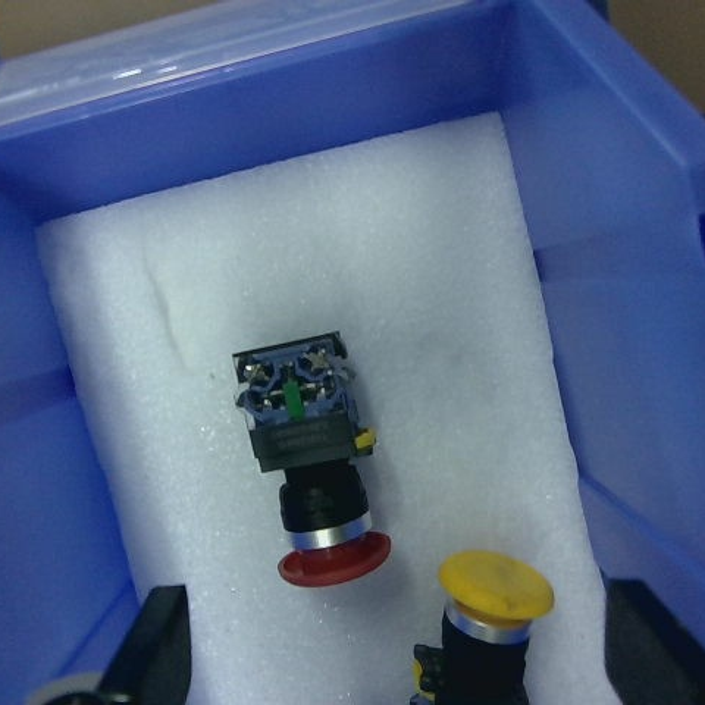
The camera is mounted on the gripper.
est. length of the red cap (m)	0.04
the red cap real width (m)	0.01
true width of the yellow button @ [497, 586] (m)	0.04
